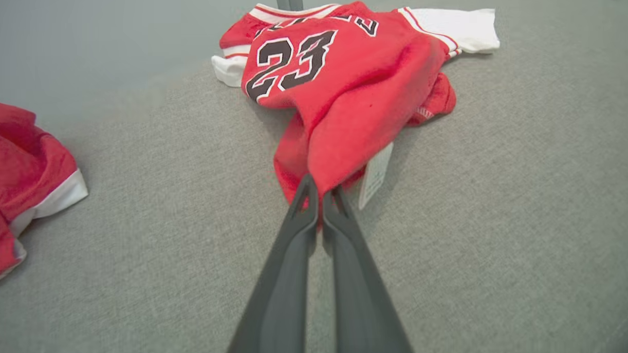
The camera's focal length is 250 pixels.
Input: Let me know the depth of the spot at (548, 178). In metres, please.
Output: About 0.18m
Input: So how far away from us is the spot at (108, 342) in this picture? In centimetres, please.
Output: About 14cm
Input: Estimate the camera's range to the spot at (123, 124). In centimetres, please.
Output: About 25cm
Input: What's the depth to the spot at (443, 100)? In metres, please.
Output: About 0.21m
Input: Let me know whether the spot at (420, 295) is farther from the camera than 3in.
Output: Yes
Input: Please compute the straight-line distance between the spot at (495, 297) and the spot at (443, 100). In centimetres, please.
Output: About 15cm
